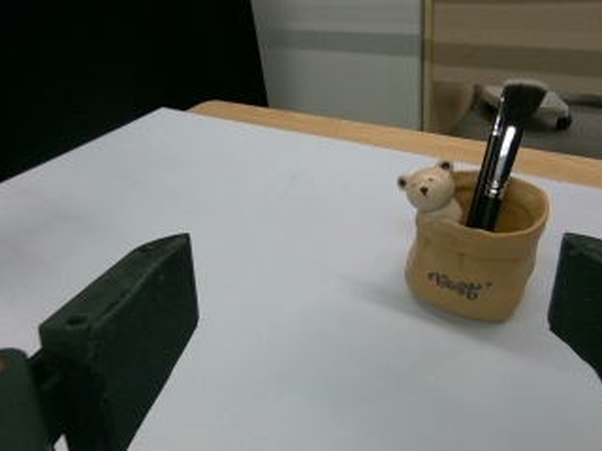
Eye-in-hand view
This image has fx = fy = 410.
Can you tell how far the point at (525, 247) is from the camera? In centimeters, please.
22.1
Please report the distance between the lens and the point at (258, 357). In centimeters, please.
27.1
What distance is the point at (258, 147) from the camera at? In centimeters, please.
53.1
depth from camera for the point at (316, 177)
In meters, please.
0.446
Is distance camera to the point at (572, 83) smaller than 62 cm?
No.
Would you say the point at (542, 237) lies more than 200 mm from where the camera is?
Yes.
